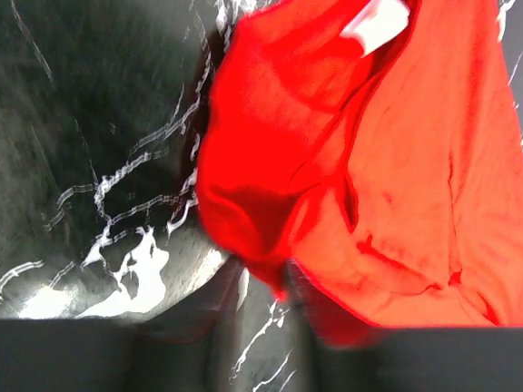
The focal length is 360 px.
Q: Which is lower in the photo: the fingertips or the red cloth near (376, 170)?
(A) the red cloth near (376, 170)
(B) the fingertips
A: (B)
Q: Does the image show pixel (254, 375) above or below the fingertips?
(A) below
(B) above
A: (A)
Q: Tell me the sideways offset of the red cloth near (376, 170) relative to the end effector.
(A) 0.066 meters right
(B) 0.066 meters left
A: (A)
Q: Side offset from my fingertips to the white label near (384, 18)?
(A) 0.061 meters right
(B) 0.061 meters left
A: (A)
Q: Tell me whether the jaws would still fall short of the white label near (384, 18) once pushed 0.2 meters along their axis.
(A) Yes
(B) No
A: (B)
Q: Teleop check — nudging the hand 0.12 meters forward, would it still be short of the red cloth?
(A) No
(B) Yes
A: (A)
